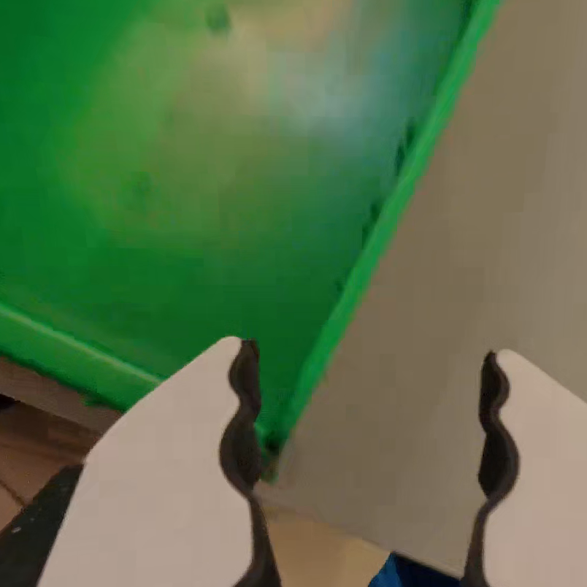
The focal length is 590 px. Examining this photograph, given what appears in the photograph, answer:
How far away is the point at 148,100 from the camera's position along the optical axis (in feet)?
0.860

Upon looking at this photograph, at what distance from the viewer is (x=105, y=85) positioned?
10.44 inches

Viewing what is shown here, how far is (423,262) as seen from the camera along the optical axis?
236mm

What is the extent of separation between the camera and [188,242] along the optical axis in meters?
0.246

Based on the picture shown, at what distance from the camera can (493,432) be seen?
0.094 metres

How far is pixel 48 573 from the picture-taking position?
72 millimetres

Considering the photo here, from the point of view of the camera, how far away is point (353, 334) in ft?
0.764
